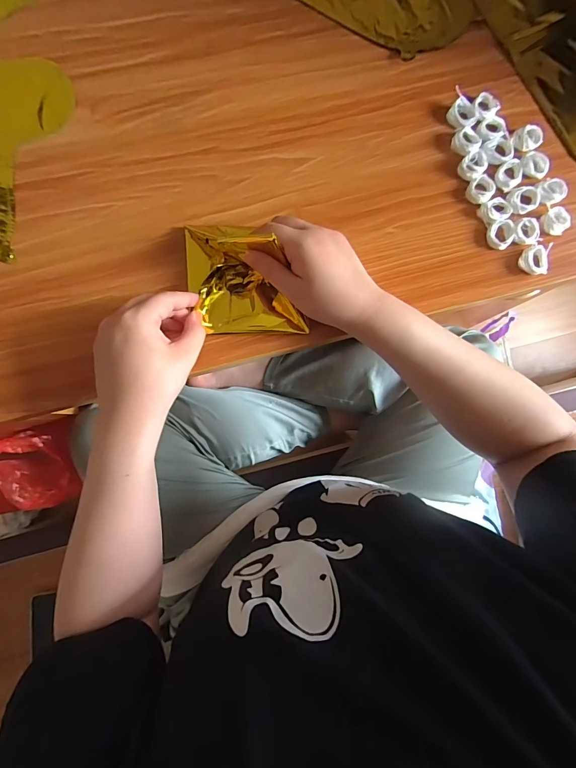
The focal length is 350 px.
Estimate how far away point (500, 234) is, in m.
0.377
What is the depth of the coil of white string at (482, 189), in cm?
38.7
